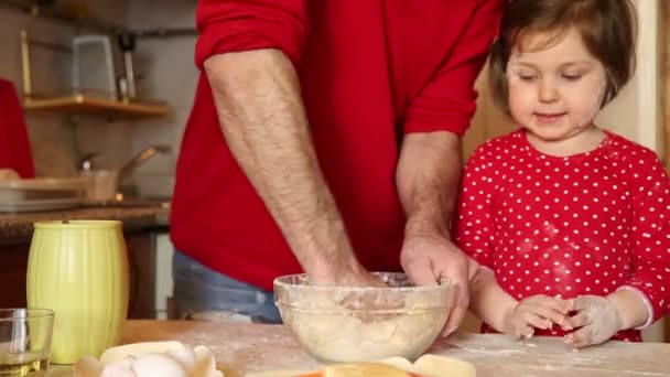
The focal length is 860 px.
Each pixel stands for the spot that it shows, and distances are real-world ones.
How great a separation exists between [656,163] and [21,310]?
93cm

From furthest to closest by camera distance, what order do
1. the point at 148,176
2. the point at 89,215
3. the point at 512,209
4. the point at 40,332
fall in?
the point at 148,176 → the point at 89,215 → the point at 512,209 → the point at 40,332

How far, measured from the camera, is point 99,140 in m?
3.03

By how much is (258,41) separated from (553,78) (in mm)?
490

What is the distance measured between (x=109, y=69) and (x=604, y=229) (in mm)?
2045

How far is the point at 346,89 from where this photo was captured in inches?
50.6

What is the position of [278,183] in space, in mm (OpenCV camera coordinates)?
(-68, -6, 1033)

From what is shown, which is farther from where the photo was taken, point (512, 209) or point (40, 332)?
point (512, 209)

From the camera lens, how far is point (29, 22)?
2.63m

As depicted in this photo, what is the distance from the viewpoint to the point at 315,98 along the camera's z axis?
1279 mm

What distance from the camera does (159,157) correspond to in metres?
3.13

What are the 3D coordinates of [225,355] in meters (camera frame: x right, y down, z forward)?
(-0.11, 0.17, 0.88)

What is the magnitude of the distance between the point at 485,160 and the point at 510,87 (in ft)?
0.43

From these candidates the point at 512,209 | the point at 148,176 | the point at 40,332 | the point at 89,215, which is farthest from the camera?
the point at 148,176

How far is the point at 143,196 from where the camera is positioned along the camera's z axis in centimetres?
308

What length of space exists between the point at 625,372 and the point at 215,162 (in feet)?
2.42

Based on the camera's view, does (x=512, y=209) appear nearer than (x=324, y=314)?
No

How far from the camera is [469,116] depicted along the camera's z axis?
140 centimetres

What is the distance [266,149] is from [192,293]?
0.44 metres

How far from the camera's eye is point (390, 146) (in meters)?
1.33

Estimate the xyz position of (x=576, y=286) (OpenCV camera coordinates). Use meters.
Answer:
(0.35, 0.14, 1.26)

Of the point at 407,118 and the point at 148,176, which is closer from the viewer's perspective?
the point at 407,118

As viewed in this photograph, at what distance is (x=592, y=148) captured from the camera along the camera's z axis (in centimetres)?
133
